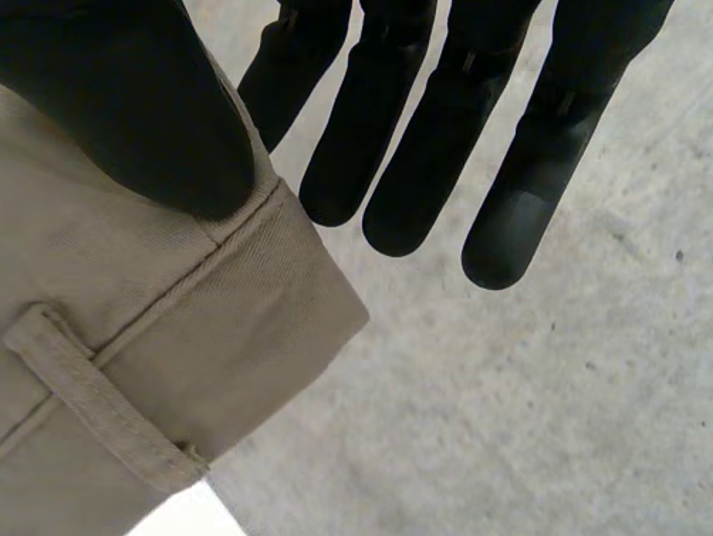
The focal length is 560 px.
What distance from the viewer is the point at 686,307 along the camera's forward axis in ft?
2.03

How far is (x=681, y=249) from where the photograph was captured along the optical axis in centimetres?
62.3

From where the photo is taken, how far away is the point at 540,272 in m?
0.65

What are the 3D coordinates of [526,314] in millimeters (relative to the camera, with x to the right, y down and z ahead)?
(191, 53, 645)

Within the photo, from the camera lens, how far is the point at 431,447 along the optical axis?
25.77 inches

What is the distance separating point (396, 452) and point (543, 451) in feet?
0.54

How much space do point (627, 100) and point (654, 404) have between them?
1.101 feet

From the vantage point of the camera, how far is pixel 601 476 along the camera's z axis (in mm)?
624

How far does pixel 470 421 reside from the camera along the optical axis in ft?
2.13

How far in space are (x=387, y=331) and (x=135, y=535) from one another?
341mm

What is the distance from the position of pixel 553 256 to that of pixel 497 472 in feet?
0.83

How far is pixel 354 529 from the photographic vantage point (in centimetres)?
66.5

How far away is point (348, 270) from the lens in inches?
26.81

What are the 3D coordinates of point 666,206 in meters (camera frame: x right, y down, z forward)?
(0.338, -0.066, 0.627)

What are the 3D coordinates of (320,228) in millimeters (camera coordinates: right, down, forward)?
(-45, -49, 690)

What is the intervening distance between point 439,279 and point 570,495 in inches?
10.94

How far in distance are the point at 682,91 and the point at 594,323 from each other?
27.1cm

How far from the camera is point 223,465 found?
2.278 feet
